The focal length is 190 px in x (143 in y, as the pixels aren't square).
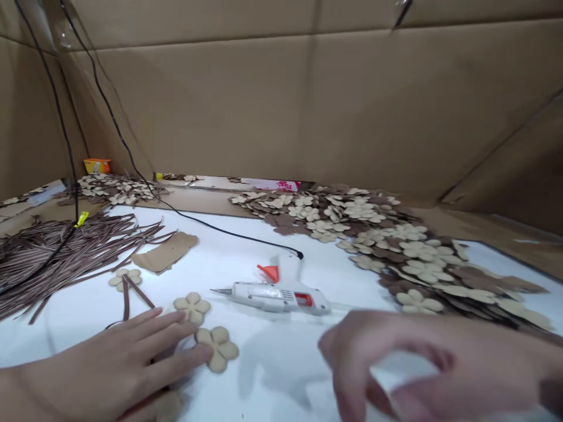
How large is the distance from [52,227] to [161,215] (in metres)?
0.228

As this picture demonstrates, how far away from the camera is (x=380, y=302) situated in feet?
1.112

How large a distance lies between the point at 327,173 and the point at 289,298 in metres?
0.455

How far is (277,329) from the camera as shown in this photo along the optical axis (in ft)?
0.771

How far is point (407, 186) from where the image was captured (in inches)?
28.36

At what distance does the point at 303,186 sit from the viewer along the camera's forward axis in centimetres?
64.7

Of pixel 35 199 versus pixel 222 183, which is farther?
pixel 222 183

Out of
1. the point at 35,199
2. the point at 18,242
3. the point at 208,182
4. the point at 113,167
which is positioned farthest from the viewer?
the point at 208,182

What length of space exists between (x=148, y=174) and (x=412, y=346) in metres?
0.636

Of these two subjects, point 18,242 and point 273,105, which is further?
point 273,105

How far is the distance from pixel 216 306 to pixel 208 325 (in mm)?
33

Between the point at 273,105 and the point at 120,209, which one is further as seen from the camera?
the point at 273,105

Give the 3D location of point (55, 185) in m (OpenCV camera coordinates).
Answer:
(-0.661, -0.110, 0.340)

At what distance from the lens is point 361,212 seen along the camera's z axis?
504 mm

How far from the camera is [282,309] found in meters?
0.251

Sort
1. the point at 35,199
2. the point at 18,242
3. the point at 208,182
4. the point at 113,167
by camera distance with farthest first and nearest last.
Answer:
1. the point at 208,182
2. the point at 113,167
3. the point at 35,199
4. the point at 18,242

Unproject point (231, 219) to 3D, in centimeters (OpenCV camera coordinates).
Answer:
(-10.9, 2.8, 43.9)

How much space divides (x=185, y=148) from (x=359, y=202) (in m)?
0.452

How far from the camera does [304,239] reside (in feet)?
1.453

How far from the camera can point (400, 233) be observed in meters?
0.499

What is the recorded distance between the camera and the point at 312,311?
0.278 m

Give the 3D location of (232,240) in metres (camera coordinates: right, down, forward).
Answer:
(-0.087, 0.077, 0.365)

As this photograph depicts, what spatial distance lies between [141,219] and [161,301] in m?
0.245
